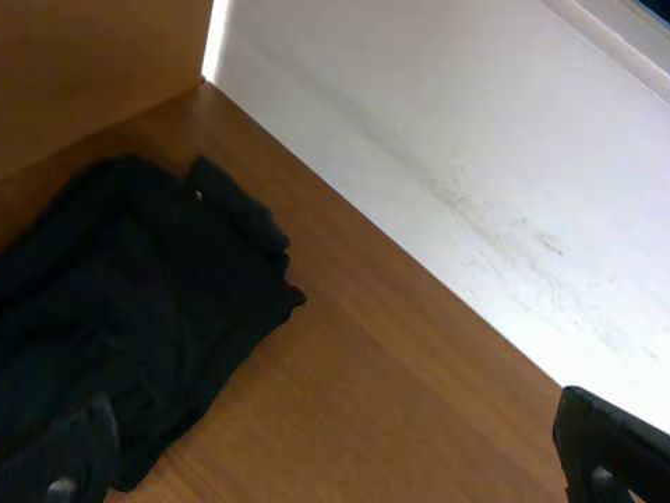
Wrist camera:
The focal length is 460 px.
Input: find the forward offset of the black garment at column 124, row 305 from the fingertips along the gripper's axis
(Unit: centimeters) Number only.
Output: 28.5
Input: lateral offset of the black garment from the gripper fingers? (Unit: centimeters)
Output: left 19.9
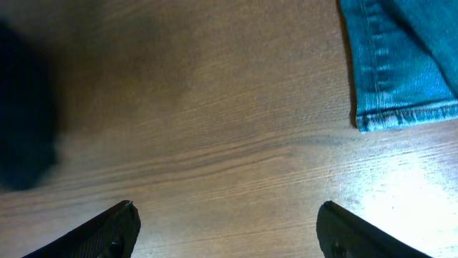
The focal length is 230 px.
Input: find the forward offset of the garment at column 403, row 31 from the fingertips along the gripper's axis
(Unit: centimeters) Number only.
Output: 12.6
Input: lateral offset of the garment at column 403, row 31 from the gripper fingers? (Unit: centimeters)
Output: right 13.8
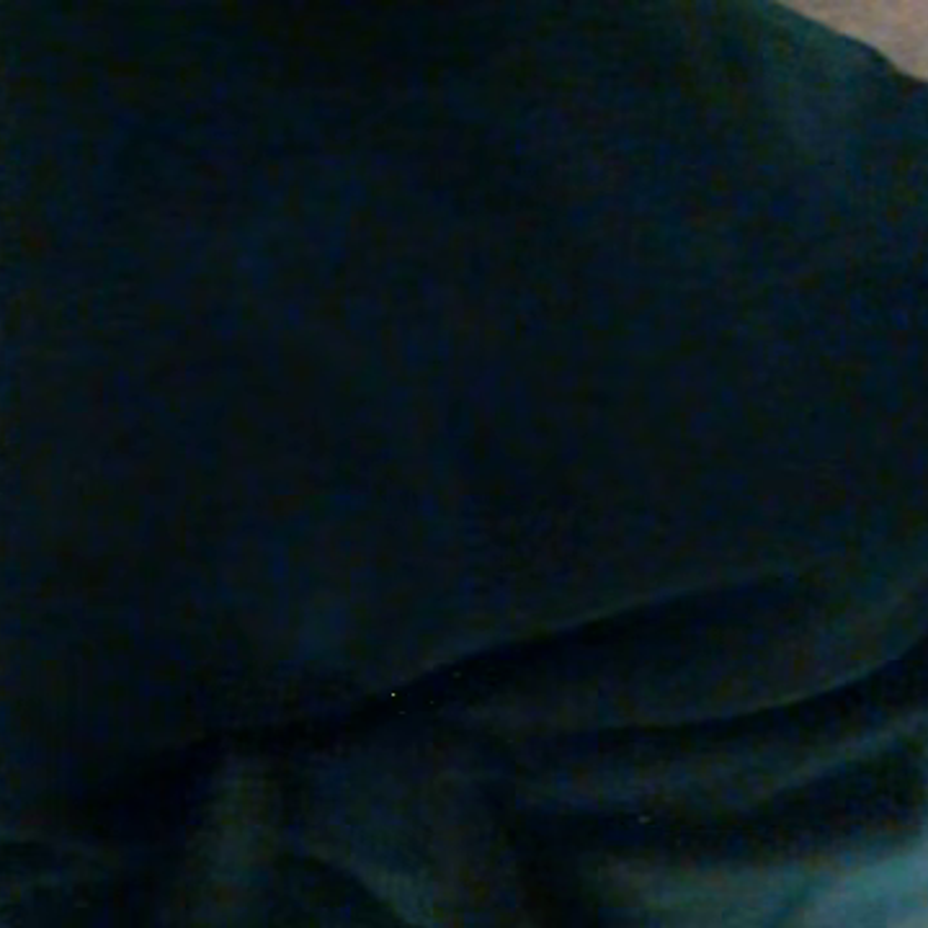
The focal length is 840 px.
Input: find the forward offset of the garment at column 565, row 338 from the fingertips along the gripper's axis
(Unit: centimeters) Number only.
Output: 3.8
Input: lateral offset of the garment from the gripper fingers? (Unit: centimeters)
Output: right 3.0
